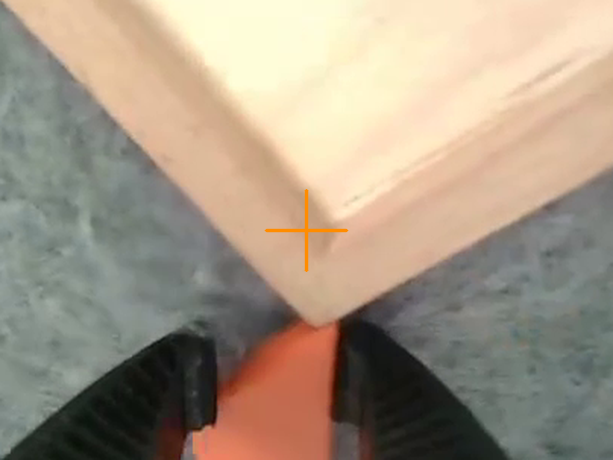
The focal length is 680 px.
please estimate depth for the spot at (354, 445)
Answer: Looks like 13.4 cm.
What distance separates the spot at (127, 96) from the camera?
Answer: 8.9 cm from the camera.
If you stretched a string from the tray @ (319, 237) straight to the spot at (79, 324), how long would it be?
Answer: The distance is about 5.1 cm.
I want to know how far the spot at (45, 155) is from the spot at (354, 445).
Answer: About 7.9 cm, straight-line.
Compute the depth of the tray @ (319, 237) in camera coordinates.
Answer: Its depth is about 10.5 cm.
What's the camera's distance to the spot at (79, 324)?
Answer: 12.4 cm from the camera.
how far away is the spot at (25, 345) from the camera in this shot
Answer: Roughly 12.8 cm from the viewpoint.
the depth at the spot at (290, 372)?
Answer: Roughly 11.2 cm.
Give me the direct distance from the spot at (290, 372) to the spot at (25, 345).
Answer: Straight line: 5.4 cm.
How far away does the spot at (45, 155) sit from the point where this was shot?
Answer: Estimated at 10.6 cm.
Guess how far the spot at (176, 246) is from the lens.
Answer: Roughly 11.4 cm from the viewpoint.
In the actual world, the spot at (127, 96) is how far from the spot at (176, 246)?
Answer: Roughly 3.2 cm in a straight line.
